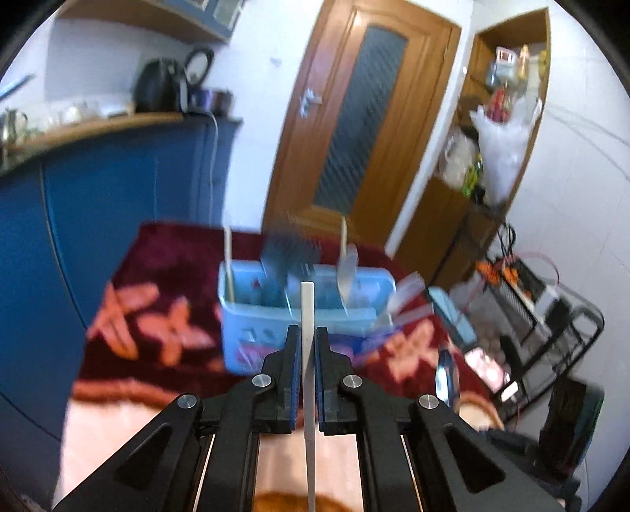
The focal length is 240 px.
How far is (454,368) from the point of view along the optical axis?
7.00 inches

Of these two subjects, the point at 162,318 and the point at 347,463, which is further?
the point at 162,318

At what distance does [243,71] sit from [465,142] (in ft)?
4.328

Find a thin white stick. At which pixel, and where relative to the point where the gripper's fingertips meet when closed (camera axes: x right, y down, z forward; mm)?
[308,315], offset (0, -12, -13)

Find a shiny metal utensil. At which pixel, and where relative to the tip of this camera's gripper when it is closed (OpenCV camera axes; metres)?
(445, 377), offset (0.122, 0.062, 0.047)

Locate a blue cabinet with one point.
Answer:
[98, 204]

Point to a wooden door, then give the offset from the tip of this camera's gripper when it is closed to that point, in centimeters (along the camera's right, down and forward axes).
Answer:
(353, 130), offset (25.6, -84.7, 110.4)

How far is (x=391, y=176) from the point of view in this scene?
4.483 feet

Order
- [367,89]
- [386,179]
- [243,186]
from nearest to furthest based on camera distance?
[367,89] < [386,179] < [243,186]

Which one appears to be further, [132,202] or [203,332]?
[132,202]

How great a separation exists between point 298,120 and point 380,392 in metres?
1.461

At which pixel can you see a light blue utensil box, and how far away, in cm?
(252, 327), 20.2 cm

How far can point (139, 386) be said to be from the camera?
19.0cm

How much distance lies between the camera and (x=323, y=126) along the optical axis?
1.231m

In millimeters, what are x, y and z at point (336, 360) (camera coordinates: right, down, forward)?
(11, 38, 97)

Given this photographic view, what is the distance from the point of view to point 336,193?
57.68 inches

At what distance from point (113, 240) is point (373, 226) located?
1.440 metres

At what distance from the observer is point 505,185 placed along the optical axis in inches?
22.31

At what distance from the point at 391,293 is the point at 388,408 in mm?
232

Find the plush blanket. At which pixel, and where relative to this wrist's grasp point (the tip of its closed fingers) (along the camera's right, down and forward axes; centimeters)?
(129, 315), offset (-23.8, 2.6, 12.3)

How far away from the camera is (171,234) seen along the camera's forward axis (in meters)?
0.421

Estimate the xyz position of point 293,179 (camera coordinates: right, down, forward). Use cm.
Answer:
(-10.2, -55.1, 142.1)

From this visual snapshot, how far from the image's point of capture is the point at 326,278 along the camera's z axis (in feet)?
0.875
